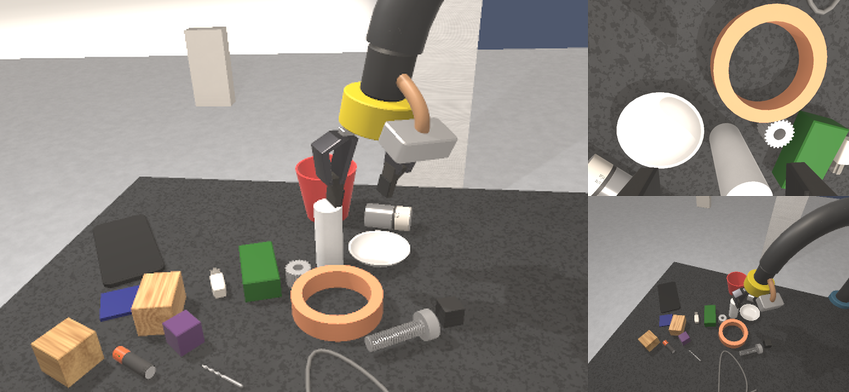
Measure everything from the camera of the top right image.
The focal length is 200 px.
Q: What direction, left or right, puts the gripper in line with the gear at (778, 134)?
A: right
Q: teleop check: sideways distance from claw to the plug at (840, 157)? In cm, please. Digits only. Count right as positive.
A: 13.7
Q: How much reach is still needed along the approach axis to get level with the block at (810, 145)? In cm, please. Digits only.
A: 9.6
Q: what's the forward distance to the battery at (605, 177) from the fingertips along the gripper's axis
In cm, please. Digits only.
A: 7.2
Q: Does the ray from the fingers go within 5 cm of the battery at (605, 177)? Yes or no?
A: no
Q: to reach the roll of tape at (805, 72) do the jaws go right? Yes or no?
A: yes
